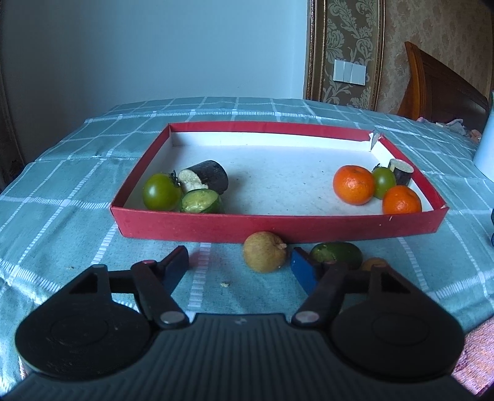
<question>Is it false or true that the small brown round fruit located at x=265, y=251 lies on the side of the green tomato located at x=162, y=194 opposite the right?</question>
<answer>false</answer>
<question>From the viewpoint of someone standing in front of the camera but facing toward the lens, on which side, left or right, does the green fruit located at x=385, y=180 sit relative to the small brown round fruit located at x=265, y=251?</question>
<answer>left</answer>
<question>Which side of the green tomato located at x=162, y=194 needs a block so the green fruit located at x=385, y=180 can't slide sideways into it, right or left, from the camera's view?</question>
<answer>right</answer>
